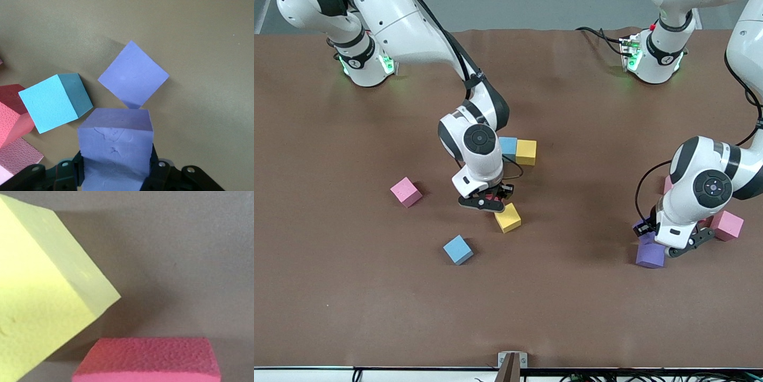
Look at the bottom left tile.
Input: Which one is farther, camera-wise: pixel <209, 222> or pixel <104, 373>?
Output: pixel <209, 222>
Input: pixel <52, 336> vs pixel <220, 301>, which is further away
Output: pixel <220, 301>
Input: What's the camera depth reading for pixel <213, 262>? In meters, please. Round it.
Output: approximately 0.18 m
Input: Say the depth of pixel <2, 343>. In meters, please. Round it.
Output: approximately 0.14 m
